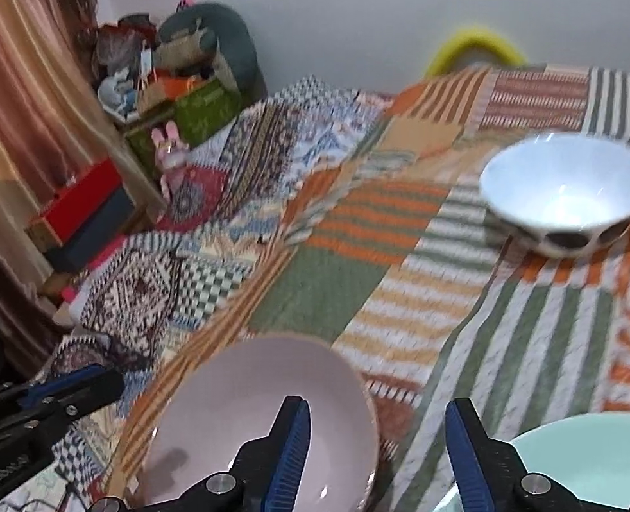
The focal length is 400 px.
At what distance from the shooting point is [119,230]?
1002mm

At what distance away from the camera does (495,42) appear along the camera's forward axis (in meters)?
1.20

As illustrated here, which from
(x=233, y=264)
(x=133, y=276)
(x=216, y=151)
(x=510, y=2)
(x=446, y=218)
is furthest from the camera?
(x=510, y=2)

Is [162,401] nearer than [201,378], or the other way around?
[201,378]

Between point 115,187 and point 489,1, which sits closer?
point 115,187

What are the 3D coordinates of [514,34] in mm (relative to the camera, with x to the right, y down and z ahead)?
(670, -835, 1145)

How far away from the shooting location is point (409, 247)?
0.34 m

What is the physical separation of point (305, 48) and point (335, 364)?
1.60m

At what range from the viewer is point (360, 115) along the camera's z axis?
33.23 inches

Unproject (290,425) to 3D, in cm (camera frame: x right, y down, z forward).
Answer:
(-0.7, 4.4, 9.8)

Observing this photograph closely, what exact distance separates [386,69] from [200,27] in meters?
0.81

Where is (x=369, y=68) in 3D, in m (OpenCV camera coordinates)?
(0.192, -0.770, 1.482)

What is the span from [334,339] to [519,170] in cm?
21.6

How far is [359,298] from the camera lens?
31.7 cm

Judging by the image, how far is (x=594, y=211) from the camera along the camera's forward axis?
271 mm

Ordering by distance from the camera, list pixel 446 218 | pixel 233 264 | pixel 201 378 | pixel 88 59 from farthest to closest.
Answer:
pixel 88 59, pixel 233 264, pixel 446 218, pixel 201 378

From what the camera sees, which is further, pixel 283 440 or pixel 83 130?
pixel 83 130

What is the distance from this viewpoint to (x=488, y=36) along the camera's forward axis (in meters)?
1.20

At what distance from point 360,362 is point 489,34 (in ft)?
4.63

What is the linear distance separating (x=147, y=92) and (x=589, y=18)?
1.61 meters

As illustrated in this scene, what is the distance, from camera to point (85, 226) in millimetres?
911

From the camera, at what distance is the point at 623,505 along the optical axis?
11.9cm

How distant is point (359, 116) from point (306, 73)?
0.91m
